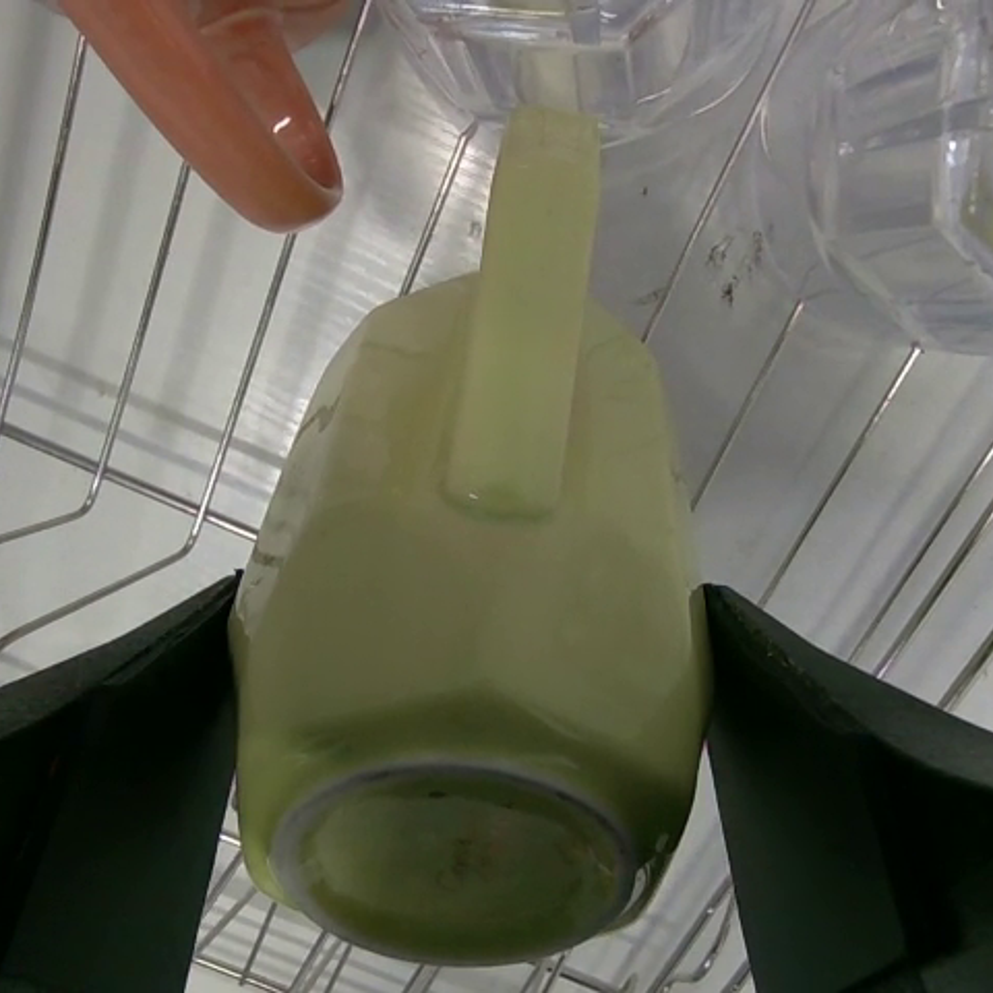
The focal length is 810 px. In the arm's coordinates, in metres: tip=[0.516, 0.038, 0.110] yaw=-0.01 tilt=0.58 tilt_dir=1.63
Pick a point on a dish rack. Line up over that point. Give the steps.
Dish rack: at (954, 518)
Where the gripper would land: (480, 597)
Gap right in the picture: about 0.131 m
Gap up in the picture: about -0.012 m, ignoring height (the point only appears above the landing spot because of the viewpoint)
Picture right, in the arm's axes = (cos(yaw), sin(yaw)) = (cos(-0.01), sin(-0.01)) = (1.000, -0.010)
Picture up, in the arm's axes = (-sin(yaw), cos(yaw)) = (0.010, 1.000)
Move = gap right * picture right + gap up * picture up = 0.131 * (1.000, -0.010) + (-0.012) * (0.010, 1.000) = (0.131, -0.013) m
Goal = tip + move = (0.516, 0.038) + (0.131, -0.013) = (0.647, 0.025) m
Length of the move = sqrt(0.131^2 + (-0.013)^2) = 0.132 m
Lined up before moving (within 0.02 m)? 0.132 >= 0.02, so no
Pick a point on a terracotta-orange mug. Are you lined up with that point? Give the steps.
Terracotta-orange mug: at (209, 71)
Where the gripper would land: (480, 597)
Gap right in the picture: about -0.038 m
Gap up in the picture: about 0.087 m
Picture right, in the arm's axes = (cos(yaw), sin(yaw)) = (cos(-0.01), sin(-0.01)) = (1.000, -0.010)
Picture up, in the arm's axes = (-sin(yaw), cos(yaw)) = (0.010, 1.000)
Move = gap right * picture right + gap up * picture up = -0.038 * (1.000, -0.010) + 0.087 * (0.010, 1.000) = (-0.037, 0.087) m
Goal = tip + move = (0.516, 0.038) + (-0.037, 0.087) = (0.479, 0.125) m
Length of the move = sqrt((-0.037)^2 + 0.087^2) = 0.095 m
Lined up (within 0.02 m)? 0.095 >= 0.02, so no
